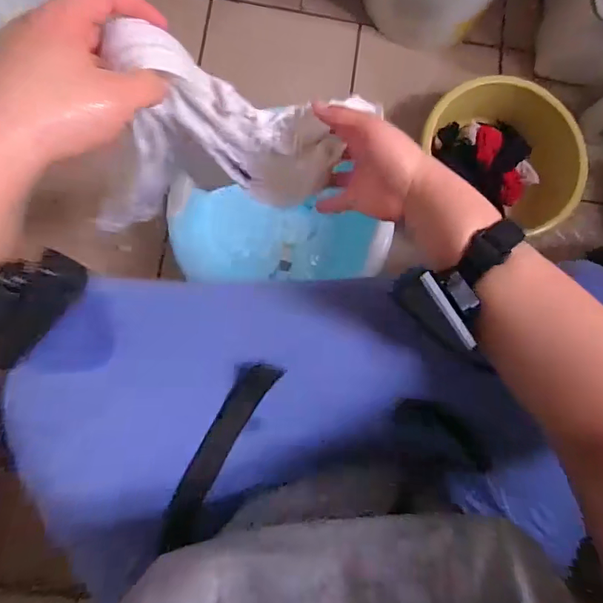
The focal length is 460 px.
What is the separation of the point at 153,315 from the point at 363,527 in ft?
0.767

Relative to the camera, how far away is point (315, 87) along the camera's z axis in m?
0.891

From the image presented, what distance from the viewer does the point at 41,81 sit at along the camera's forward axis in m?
0.250

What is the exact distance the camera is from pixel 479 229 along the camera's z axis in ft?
1.047

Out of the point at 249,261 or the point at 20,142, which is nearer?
the point at 20,142

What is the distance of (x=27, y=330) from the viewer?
296mm

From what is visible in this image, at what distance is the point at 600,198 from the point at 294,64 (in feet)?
2.291

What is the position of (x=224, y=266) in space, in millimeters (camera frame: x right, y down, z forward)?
(-126, -69, 798)

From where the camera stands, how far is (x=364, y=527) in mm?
307

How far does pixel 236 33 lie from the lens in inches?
34.61

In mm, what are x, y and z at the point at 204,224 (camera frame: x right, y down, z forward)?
(-154, -134, 765)

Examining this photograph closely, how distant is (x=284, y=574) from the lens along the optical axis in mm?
284

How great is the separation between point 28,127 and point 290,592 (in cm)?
28.5

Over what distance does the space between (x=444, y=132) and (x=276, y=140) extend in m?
0.513

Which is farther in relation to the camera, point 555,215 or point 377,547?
point 555,215

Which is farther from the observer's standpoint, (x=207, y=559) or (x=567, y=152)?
(x=567, y=152)

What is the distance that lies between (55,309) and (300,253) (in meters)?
0.550

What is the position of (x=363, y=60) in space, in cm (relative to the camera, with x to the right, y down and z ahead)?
(12.9, -49.9, 87.3)

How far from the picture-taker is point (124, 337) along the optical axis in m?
0.399

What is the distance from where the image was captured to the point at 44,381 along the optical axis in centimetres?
37.5

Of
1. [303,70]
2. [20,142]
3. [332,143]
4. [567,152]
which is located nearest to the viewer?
[20,142]

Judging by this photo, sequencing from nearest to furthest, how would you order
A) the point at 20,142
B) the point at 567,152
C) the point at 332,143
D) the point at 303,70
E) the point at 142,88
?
the point at 20,142 < the point at 142,88 < the point at 332,143 < the point at 567,152 < the point at 303,70

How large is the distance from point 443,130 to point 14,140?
0.786m
